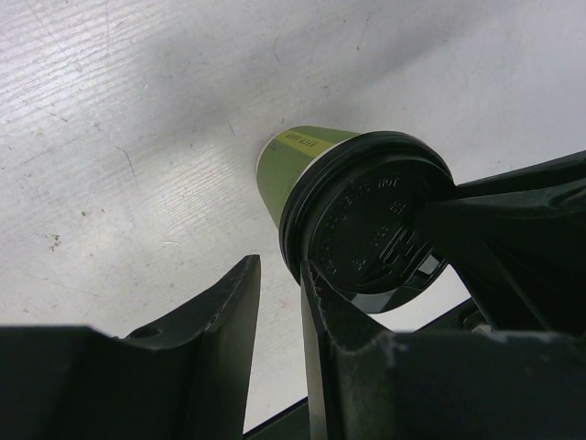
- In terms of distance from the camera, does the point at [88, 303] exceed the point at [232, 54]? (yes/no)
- yes
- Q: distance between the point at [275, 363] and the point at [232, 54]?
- approximately 264mm
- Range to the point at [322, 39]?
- approximately 234mm
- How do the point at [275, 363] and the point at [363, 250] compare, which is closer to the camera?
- the point at [363, 250]
